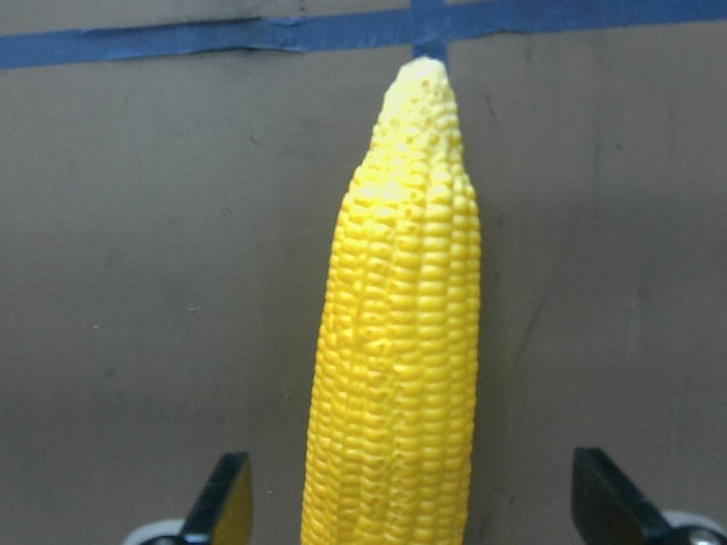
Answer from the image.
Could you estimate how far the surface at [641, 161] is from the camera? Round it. 16 centimetres
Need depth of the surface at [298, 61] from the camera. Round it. 16 centimetres
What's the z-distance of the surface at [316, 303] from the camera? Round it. 18 centimetres
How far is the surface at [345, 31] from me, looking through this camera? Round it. 16 centimetres
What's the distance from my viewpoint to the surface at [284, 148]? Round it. 17 centimetres
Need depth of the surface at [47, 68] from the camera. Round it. 17 centimetres
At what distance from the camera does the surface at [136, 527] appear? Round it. 21 centimetres
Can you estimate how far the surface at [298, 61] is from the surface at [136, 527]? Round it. 19 centimetres
